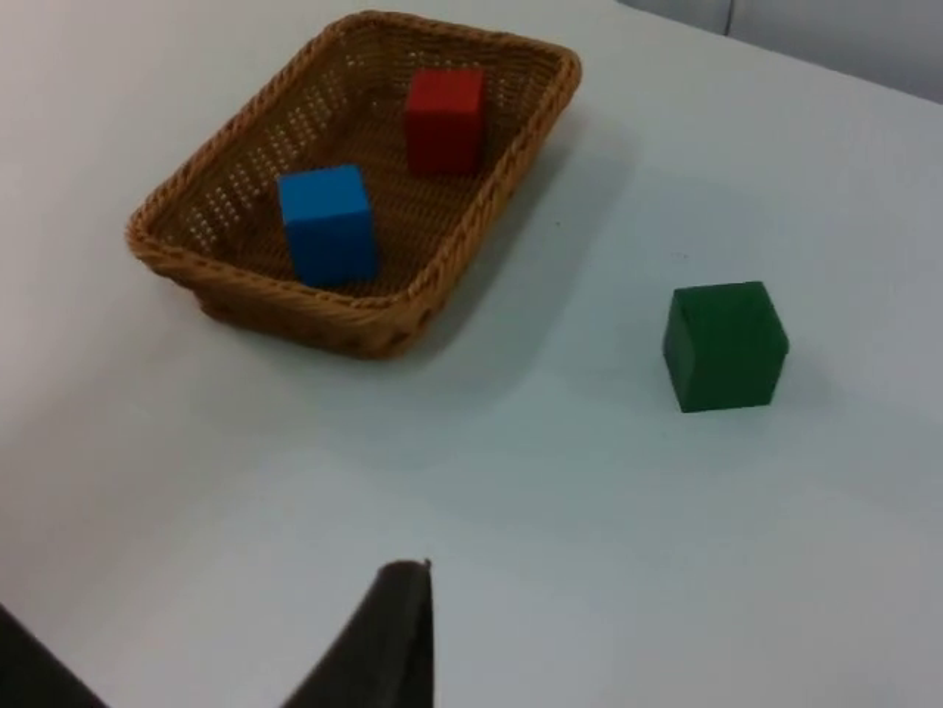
**If this photo were rotated 360 degrees, which side would the wicker basket at [208, 232] be on, right or left?**
Left

**Which way should the gripper drift, left or right, to bump into the blue cube at [326, 207]?**
Left

**Which is nearer to bumping into the bottom border of the picture: the blue cube at [326, 207] or the red cube at [447, 96]?**
The blue cube

**To centre the blue cube at [326, 207] in the photo, should the camera be panned right or left?**
Left

**If the picture loses rows of pixels from its bottom, does the green cube at [725, 335] outlast the blue cube at [326, 207]?**
No

**For the part of the wicker basket at [208, 232] to be deleted by the crop, which half of the frame should be trimmed off, left or right?**
Left

